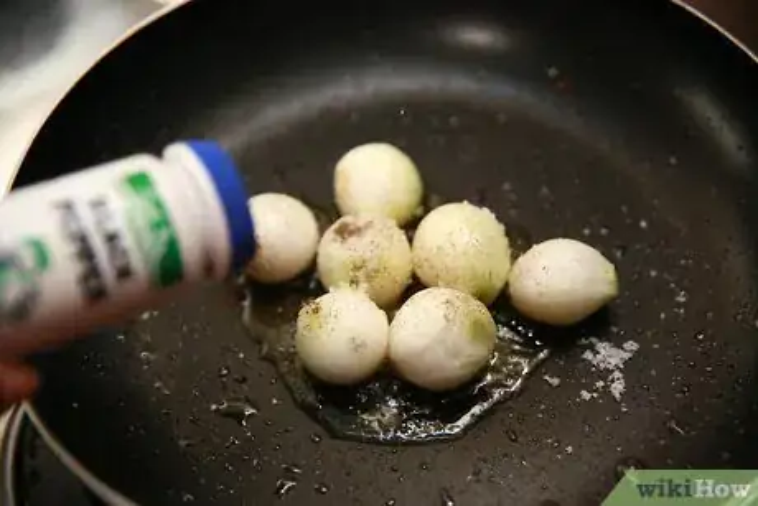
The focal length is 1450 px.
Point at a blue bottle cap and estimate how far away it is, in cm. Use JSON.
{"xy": [229, 196], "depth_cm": 44.0}
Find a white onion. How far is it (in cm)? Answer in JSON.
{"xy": [562, 282], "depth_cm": 55.6}
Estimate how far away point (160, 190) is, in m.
0.434
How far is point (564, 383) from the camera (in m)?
0.561
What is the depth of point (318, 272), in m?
0.579
